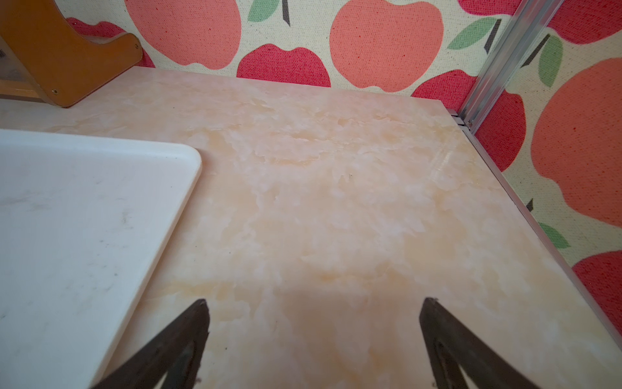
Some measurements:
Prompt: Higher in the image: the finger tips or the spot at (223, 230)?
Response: The spot at (223, 230)

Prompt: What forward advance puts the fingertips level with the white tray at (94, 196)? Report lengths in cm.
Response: 11.0 centimetres

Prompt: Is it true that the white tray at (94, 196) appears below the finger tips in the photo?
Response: No

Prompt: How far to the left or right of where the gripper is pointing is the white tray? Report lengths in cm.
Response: Left by 20.1 centimetres

